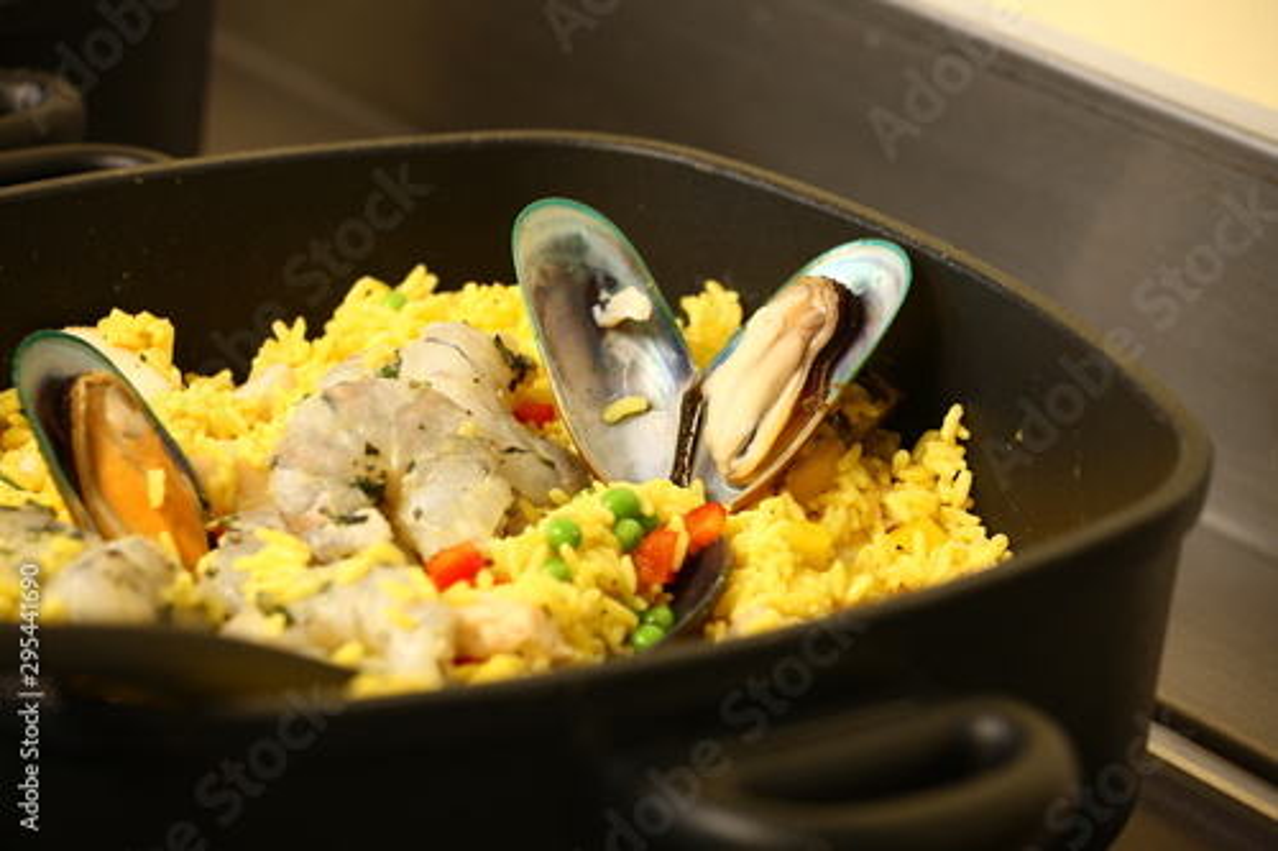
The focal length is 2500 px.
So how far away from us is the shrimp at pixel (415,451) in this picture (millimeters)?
689 millimeters
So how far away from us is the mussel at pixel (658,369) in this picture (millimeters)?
757 millimeters
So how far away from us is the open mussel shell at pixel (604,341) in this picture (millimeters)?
761 millimeters
